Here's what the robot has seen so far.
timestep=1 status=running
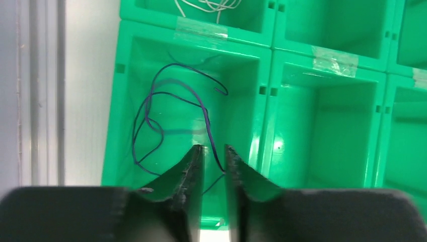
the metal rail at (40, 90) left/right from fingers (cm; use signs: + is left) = 19
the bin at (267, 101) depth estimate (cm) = 18
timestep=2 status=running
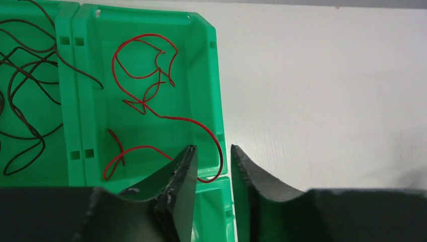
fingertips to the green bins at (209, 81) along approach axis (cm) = 8
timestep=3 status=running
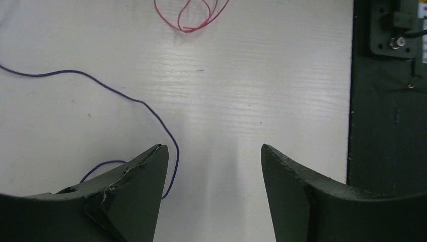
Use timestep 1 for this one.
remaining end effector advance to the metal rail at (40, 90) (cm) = 10
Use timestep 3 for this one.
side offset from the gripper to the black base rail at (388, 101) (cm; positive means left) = -21
